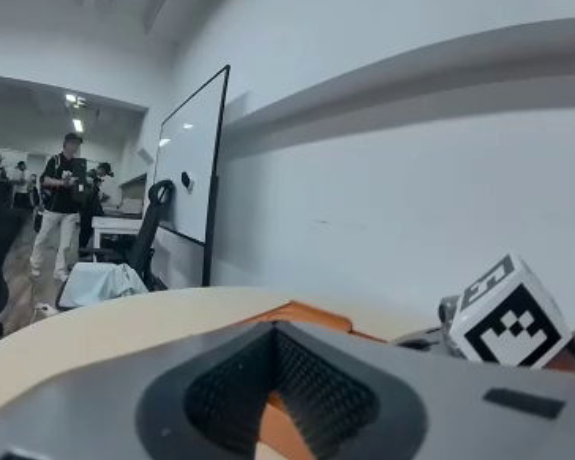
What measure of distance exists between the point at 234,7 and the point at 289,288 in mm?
1939

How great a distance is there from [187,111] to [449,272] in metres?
1.60

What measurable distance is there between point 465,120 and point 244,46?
4.066 feet

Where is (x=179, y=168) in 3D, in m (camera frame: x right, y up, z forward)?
(-0.669, 0.377, 1.353)

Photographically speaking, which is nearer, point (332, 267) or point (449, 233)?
point (449, 233)

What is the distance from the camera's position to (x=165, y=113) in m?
2.33

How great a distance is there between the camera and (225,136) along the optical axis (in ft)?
4.77

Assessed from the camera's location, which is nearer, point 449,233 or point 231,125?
point 449,233

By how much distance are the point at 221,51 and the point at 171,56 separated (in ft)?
5.49

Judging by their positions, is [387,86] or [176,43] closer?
[387,86]

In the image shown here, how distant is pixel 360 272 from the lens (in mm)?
820

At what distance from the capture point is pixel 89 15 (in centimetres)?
153.6

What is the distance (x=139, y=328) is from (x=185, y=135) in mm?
1247

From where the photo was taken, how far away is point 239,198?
138.4 centimetres

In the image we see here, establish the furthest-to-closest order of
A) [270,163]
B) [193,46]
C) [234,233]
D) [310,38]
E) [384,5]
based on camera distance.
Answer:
1. [193,46]
2. [234,233]
3. [270,163]
4. [310,38]
5. [384,5]

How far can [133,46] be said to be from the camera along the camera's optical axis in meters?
2.00

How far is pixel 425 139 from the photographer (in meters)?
0.66

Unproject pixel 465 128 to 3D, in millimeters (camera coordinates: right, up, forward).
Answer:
(519, 280, 571)

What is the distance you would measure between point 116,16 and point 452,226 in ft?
12.06

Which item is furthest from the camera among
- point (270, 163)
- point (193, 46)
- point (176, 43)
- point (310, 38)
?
point (176, 43)

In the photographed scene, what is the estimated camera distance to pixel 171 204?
142.3cm

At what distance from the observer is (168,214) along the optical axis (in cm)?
146.7

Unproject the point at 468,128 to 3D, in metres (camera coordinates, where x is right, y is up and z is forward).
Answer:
(0.525, 0.277, 0.563)
